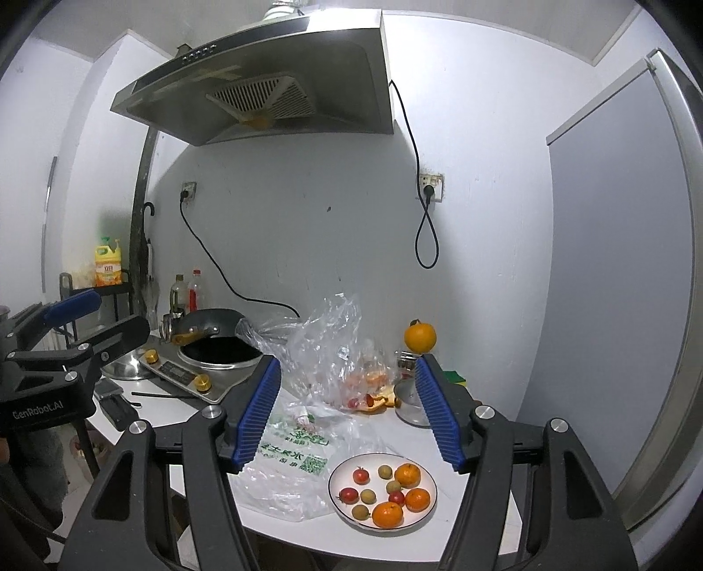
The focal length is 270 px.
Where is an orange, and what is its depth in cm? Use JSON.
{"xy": [420, 337], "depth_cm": 74.3}
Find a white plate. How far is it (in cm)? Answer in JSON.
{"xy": [337, 475], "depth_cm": 37.3}
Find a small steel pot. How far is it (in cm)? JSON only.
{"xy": [411, 406], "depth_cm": 57.3}
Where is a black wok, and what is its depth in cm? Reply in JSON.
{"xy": [215, 347], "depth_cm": 67.4}
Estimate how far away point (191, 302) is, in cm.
91.4
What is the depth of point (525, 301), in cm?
78.9
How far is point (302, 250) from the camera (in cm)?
92.6
